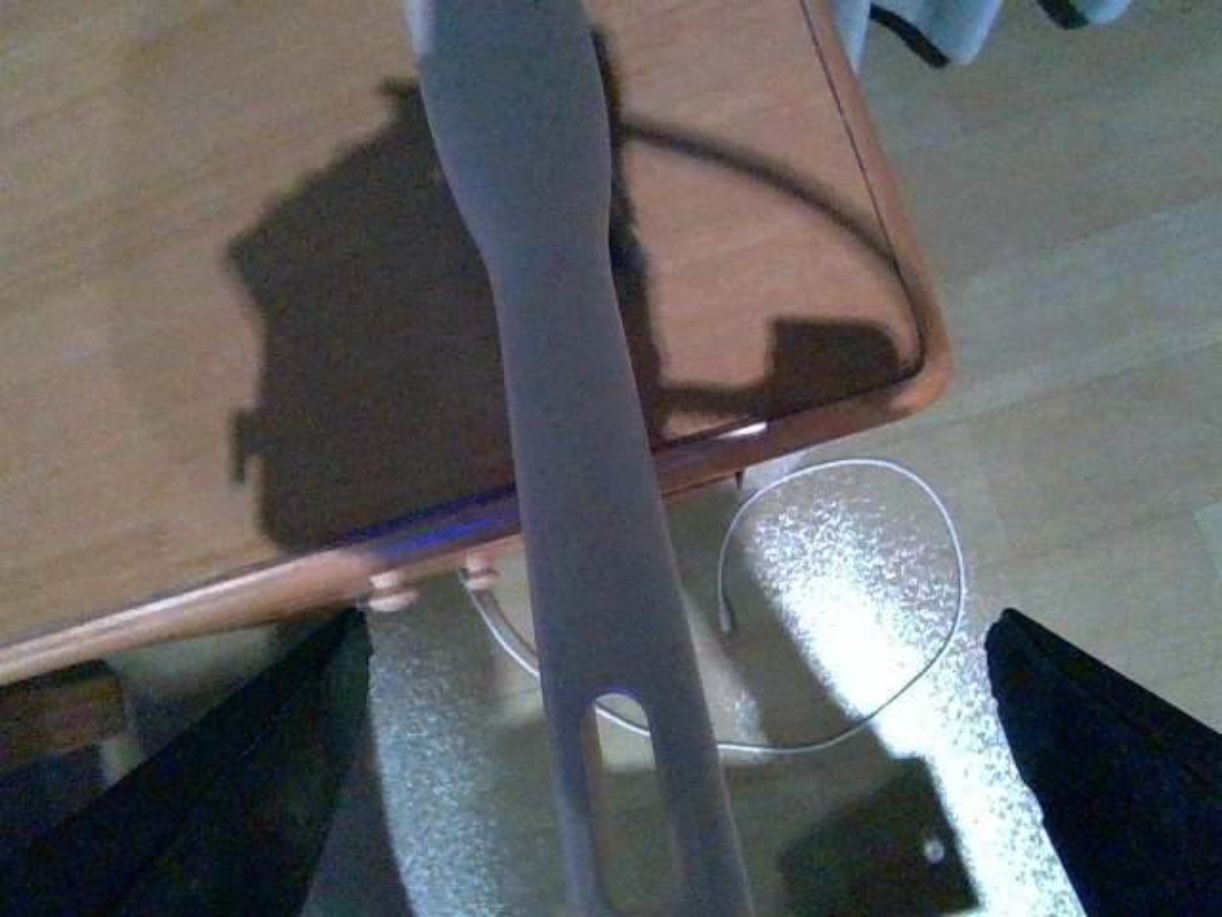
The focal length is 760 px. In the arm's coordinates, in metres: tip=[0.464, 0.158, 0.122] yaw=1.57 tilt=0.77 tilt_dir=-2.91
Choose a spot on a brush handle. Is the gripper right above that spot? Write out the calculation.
Brush handle: pixel (545, 325)
Where the gripper would land: (686, 637)
Gap right in the image ≈ -0.028 m
Gap up in the image ≈ 0.058 m
Image right, in the arm's axes = (cos(yaw), sin(yaw)) = (cos(1.57), sin(1.57)) = (0.001, 1.000)
Image up, in the arm's axes = (-sin(yaw), cos(yaw)) = (-1.000, 0.001)
Move = gap right × image right + gap up × image up = -0.028 × (0.001, 1.000) + 0.058 × (-1.000, 0.001) = (-0.058, -0.028) m
Goal = tip + move = (0.464, 0.158) + (-0.058, -0.028) = (0.406, 0.130) m
Distance to move = √((-0.058)² + (-0.028)²) = 0.064 m
Lined up (within 0.02 m)? 0.064 ≥ 0.02, so no
